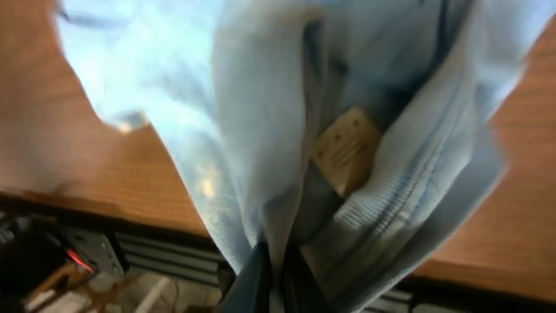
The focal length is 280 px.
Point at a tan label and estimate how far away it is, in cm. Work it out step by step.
Position in the image: (346, 144)
Edges: (323, 175), (376, 128)
Size in pixels = sqrt((376 - 323)**2 + (175 - 128)**2) = 71 px
Physical size ~ 4.4 cm
Distance from the camera = focal length * physical size / size in pixels = 280 * 4.4 / 71 = 17.4 cm
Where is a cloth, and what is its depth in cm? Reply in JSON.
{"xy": [240, 72], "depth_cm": 18.0}
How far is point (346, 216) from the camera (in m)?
0.176
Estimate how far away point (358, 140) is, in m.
0.178
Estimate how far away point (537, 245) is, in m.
0.189
